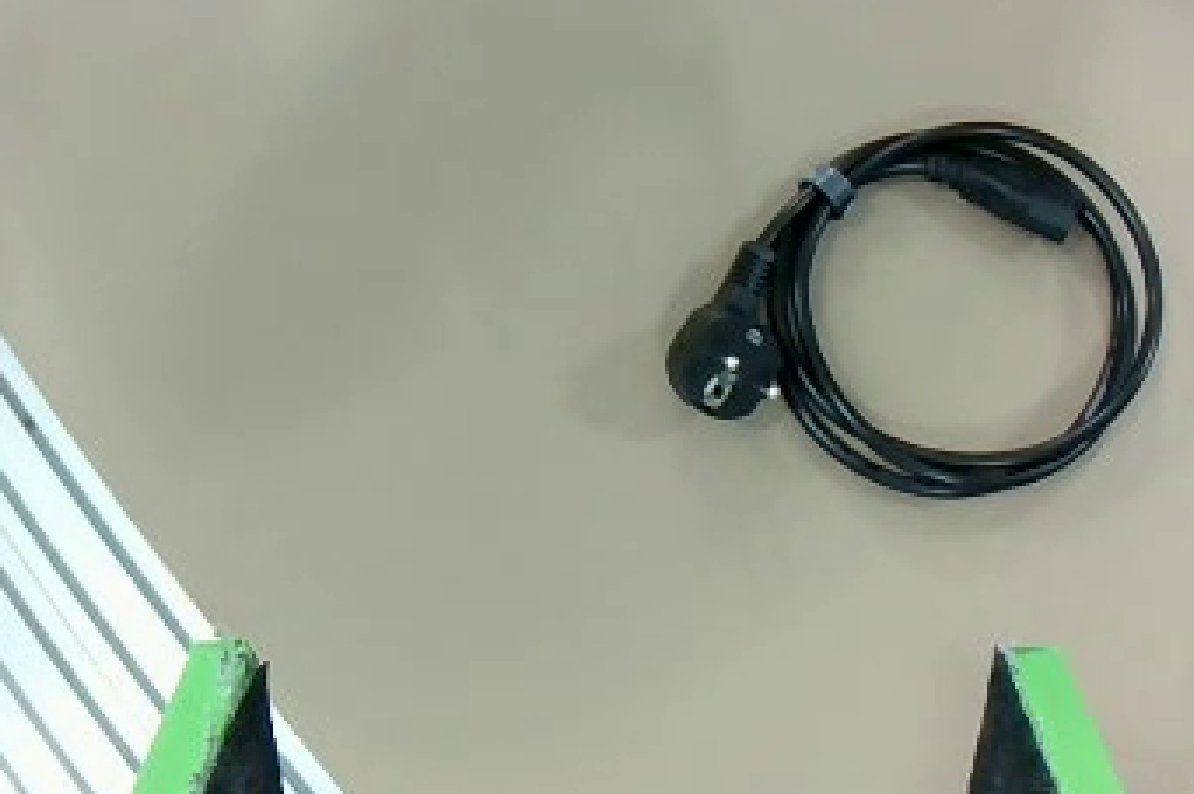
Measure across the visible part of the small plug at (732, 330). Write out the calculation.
True span ≈ 3.0 cm
Edges: (681, 330), (768, 330)
Span in the image = 768 − 681 = 87 px
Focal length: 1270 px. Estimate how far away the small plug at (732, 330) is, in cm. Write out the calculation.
Depth = focal length × true span ÷ span in the image = 1270 × 3.0 ÷ 87 = 43.8 cm
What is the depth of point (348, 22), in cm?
51.1
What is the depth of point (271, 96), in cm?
50.4
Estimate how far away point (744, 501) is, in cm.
45.7
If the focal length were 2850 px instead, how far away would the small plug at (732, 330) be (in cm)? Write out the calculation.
Depth = focal length × true span ÷ span in the image = 2850 × 3.0 ÷ 87 = 98.3 cm
